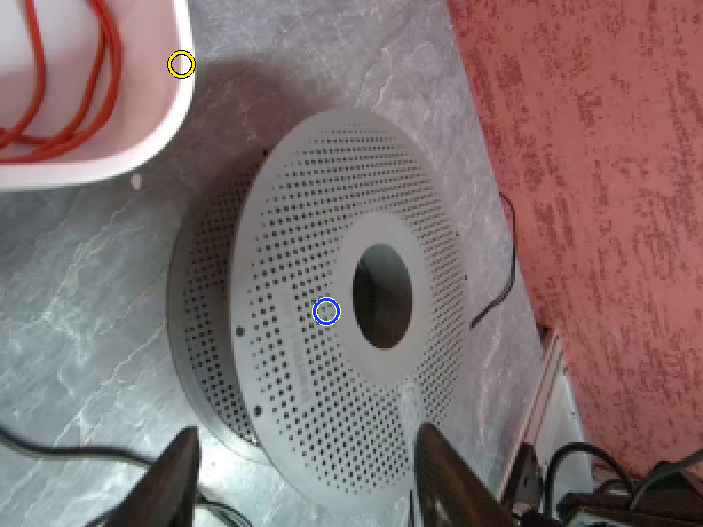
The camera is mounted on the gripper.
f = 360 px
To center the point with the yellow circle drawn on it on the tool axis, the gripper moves 4 centimeters to the left and 8 centimeters up.
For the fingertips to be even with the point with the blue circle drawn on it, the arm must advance 8 centimeters.
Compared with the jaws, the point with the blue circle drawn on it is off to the right.
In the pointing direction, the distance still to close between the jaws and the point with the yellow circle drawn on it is 9 centimeters.
